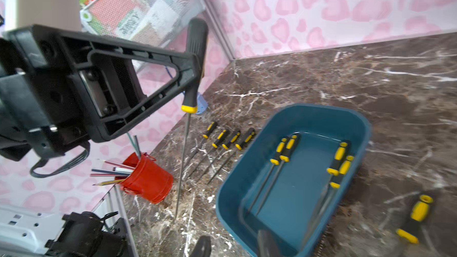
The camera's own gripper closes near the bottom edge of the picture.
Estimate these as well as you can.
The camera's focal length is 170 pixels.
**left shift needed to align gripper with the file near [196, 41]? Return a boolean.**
True

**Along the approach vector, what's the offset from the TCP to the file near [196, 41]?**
8.7 centimetres.

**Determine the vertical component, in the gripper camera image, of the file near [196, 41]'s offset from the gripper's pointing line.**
9.6 centimetres up.

